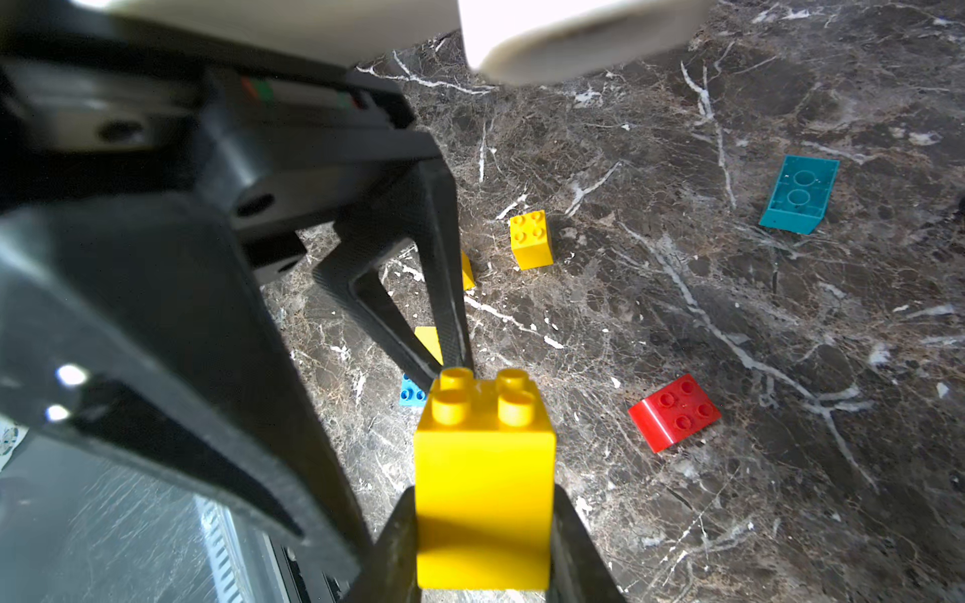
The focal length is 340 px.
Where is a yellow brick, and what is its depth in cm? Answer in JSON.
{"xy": [483, 469], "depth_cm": 7.6}
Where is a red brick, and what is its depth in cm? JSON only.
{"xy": [674, 412], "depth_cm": 23.2}
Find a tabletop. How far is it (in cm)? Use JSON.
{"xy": [784, 365], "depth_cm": 23.5}
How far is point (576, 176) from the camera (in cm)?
34.5
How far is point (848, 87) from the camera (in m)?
0.28
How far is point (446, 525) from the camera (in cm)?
7.9
